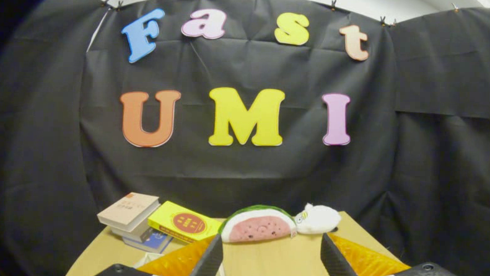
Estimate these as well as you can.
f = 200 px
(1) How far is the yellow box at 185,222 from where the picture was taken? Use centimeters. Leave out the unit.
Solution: 68.1
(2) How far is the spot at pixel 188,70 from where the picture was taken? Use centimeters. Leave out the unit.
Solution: 96.5
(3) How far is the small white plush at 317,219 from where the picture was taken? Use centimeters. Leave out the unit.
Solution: 68.9
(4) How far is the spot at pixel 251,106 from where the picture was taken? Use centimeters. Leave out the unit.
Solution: 98.9
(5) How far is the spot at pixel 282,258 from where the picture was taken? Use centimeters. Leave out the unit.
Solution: 56.3
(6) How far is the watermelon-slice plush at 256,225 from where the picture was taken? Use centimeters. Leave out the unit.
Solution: 66.7
